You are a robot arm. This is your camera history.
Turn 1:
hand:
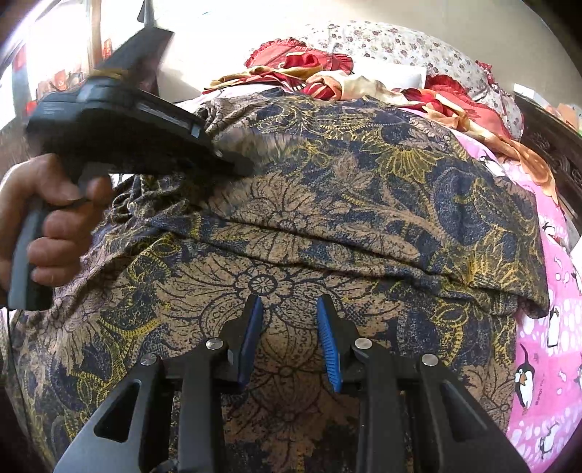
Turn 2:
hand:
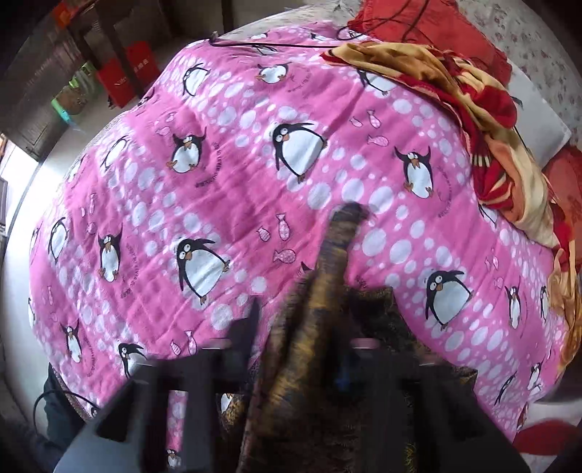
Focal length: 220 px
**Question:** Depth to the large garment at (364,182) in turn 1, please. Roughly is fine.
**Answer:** ~17 cm

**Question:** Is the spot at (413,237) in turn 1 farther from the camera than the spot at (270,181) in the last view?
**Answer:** no

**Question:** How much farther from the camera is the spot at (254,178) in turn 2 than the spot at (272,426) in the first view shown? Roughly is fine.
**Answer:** 12 cm

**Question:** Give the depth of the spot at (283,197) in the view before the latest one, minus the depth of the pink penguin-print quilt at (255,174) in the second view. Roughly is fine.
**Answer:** -3 cm

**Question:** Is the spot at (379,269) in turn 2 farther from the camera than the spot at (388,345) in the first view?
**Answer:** yes

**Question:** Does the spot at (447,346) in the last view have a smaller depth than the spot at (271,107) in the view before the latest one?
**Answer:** yes

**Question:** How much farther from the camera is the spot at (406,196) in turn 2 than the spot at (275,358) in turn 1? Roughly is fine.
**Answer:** 7 cm

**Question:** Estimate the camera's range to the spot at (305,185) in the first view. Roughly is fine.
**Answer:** ~17 cm

